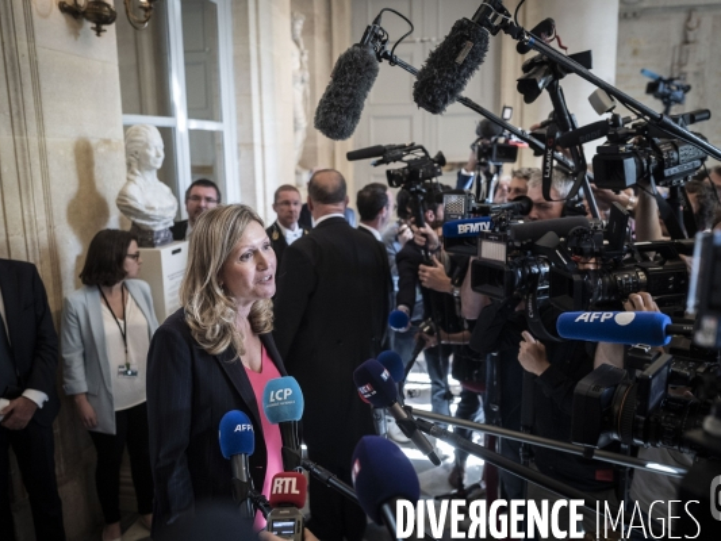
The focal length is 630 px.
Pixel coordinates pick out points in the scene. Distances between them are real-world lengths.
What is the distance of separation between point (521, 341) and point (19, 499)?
2.39m

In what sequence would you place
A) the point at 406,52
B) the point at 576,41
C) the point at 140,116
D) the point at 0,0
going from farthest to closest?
the point at 406,52, the point at 576,41, the point at 140,116, the point at 0,0

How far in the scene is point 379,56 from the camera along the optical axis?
2.18 m

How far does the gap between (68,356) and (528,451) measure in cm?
208

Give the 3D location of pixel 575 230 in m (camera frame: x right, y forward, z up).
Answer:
(0.60, 1.75, 0.11)

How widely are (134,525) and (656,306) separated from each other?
2.89m

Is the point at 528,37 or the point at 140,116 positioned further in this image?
the point at 140,116

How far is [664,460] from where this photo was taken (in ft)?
6.08

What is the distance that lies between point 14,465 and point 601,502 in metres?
2.71

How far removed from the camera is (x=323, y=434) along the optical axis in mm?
2879

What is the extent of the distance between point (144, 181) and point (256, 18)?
255 centimetres

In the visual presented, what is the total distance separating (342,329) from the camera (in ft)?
9.34

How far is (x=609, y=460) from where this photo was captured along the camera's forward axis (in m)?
1.13

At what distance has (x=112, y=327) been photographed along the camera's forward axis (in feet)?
9.62

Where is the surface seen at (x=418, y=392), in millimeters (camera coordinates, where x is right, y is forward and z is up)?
(446, 4828, -941)

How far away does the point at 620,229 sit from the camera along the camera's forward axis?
5.78 feet

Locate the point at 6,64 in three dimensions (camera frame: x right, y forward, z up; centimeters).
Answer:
(-152, 265, 89)

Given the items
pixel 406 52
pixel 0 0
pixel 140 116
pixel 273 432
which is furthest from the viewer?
pixel 406 52

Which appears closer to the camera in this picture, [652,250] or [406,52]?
[652,250]

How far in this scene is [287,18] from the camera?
5.98 metres

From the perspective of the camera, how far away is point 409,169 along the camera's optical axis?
317 centimetres

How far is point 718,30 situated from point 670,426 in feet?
27.7

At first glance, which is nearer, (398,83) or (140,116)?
(140,116)
